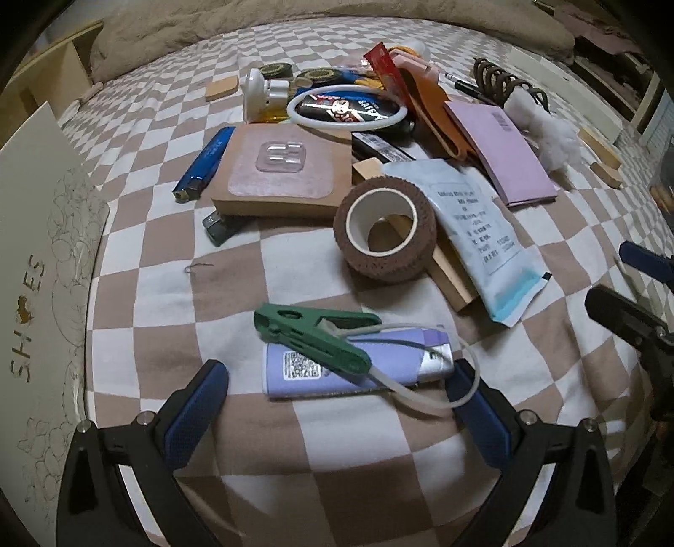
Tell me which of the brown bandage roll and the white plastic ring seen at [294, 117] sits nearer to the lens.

The brown bandage roll

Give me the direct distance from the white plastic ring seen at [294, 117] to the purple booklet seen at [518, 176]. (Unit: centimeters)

15.4 cm

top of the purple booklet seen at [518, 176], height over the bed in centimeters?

3.0 cm

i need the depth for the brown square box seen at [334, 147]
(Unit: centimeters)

13.2 cm

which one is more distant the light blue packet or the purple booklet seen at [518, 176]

The purple booklet

